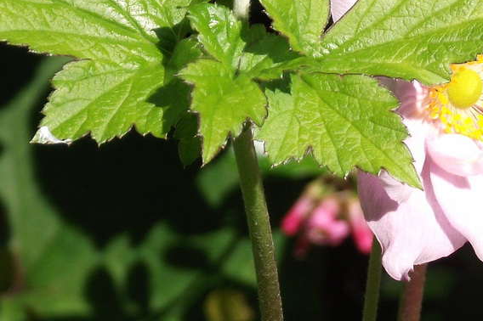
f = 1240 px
How much distance separates the camera from the surface at (92, 117)?
[1] 29 cm
[2] 20 cm
[3] 14 cm
[2] 20 cm
How far does the ring of stamen at (473, 98) lie from the point of view of this shot?
[1] 48 cm
[2] 34 cm
[3] 68 cm
[4] 24 cm
[4] 24 cm
What's the depth to the surface at (22, 100)?
[1] 14 cm
[2] 24 cm
[3] 8 cm
[4] 40 cm
[4] 40 cm
